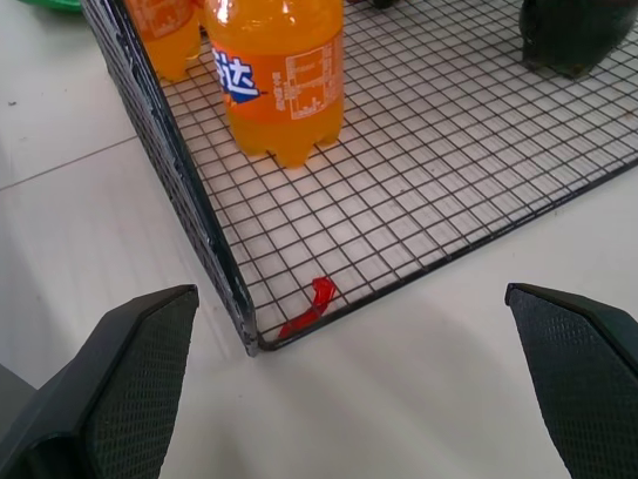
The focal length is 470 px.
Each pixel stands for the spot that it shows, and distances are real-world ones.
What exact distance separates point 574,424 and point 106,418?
75 mm

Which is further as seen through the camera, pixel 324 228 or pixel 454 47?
pixel 454 47

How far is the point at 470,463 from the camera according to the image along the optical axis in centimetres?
14.9

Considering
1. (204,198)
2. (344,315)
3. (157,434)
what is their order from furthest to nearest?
(344,315) > (204,198) > (157,434)

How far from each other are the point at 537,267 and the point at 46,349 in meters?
0.21

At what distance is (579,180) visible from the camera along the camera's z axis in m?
0.23

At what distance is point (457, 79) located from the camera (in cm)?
29.2

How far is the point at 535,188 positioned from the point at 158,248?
0.605 feet

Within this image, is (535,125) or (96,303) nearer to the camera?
(96,303)

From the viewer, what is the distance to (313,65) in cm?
20.5

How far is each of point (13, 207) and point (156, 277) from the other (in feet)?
0.33

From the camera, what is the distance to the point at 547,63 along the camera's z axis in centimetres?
28.7

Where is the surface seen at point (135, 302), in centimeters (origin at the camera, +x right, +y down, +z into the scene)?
(-3.4, 1.2, 8.6)

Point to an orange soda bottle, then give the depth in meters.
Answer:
[275, 63], 0.201 meters

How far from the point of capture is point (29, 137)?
277mm

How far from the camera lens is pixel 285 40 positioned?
0.19 m

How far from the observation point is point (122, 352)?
68 millimetres

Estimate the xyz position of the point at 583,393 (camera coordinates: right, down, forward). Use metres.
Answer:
(0.044, 0.026, 0.076)
